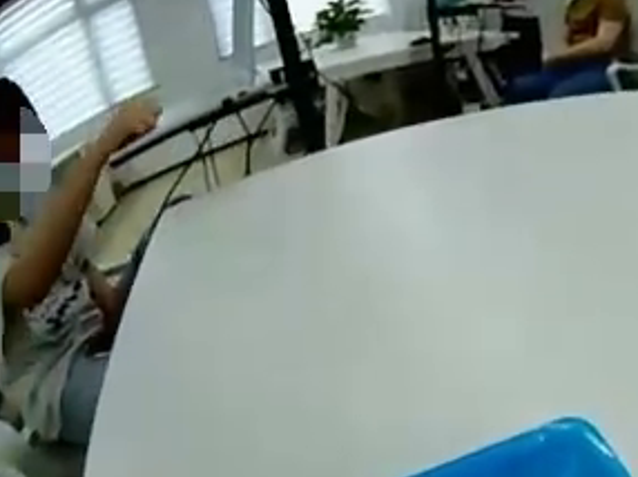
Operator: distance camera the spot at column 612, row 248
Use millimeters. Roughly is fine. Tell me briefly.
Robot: Somewhere near 294 millimetres.
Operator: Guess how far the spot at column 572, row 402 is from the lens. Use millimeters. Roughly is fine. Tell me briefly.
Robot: About 194 millimetres from the camera.
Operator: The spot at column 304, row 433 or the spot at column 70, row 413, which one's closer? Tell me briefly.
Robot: That's the spot at column 304, row 433.
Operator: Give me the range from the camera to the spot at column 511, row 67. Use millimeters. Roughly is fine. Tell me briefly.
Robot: 2051 millimetres, roughly.
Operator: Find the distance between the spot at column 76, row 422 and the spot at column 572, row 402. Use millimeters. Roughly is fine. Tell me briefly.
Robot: Somewhere around 802 millimetres.
